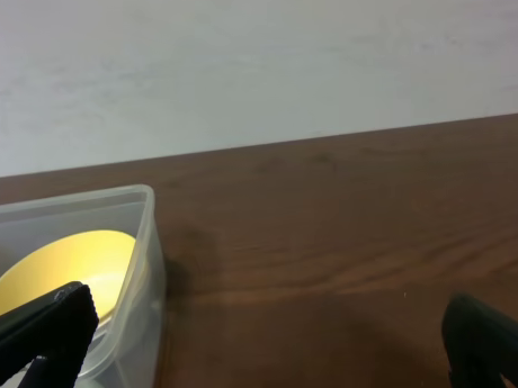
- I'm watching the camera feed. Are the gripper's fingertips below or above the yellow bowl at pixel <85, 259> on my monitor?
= below
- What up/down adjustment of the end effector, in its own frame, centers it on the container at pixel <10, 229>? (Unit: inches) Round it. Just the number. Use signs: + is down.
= 4
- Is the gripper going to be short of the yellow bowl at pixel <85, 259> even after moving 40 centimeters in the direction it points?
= no
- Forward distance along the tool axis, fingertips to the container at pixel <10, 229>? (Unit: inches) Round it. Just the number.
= 8
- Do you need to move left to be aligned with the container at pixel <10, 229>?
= yes
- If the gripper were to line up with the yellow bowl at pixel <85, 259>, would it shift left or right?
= left
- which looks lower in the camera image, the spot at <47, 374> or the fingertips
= the spot at <47, 374>
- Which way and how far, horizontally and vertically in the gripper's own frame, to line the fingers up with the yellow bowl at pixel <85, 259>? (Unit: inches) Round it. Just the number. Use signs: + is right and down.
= (-6, 5)
